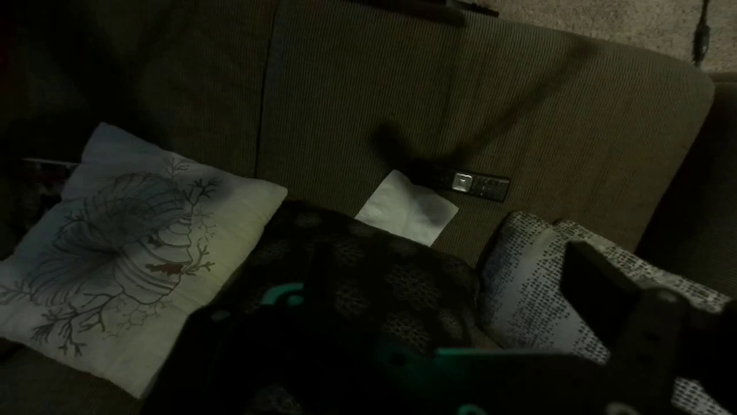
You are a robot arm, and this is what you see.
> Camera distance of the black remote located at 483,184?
32.9 inches.
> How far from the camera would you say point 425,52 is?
30.3 inches.
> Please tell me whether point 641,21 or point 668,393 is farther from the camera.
Point 641,21.
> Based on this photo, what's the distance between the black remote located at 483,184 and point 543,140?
5.4 inches.
